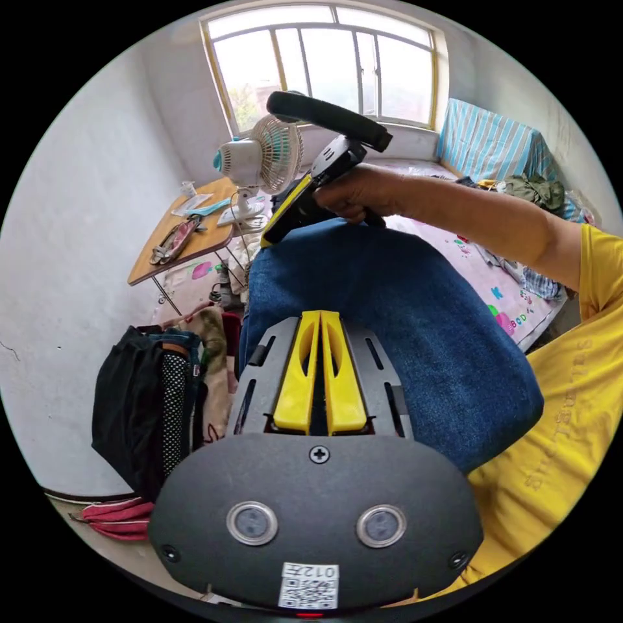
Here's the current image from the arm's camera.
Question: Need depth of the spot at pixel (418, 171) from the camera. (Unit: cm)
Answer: It's 156.6 centimeters away.

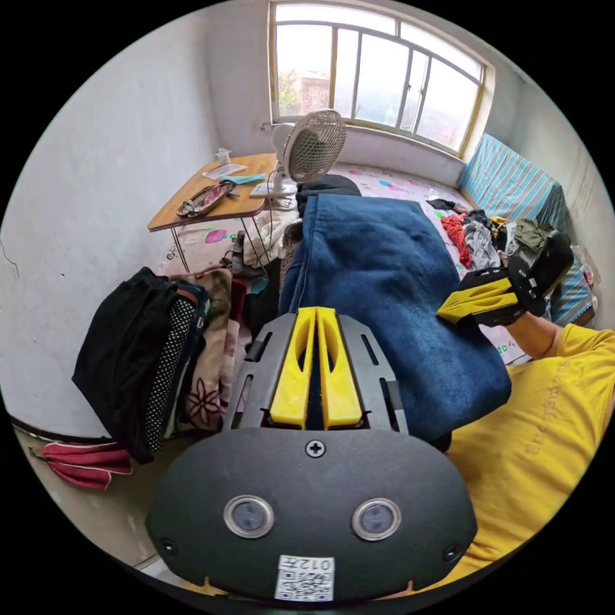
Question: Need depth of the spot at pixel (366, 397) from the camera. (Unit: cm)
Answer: It's 6.7 centimeters away.

